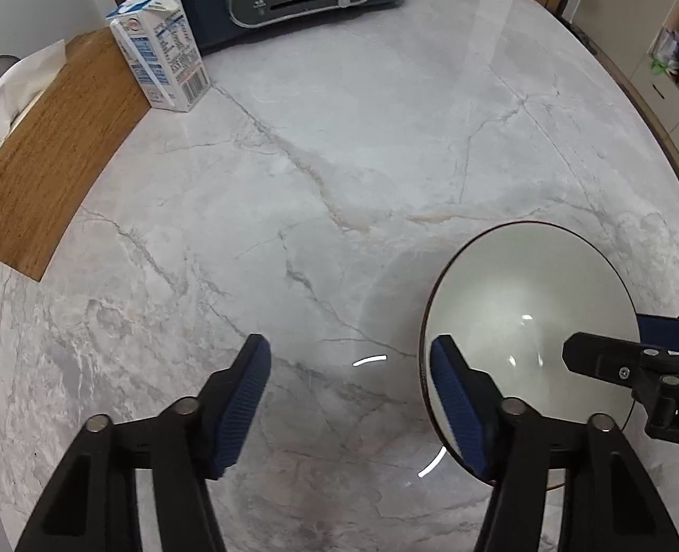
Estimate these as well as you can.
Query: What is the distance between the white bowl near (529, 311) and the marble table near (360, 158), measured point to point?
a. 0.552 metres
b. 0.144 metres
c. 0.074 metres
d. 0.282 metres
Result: b
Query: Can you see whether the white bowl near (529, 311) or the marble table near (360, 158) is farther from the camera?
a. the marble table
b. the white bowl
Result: a
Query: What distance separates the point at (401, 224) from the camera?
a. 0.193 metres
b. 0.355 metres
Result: a
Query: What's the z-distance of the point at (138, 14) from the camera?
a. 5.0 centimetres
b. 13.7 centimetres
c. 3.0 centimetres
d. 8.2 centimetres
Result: b
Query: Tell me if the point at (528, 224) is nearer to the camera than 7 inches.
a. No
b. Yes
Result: b
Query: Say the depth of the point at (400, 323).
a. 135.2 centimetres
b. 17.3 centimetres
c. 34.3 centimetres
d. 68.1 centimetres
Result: b
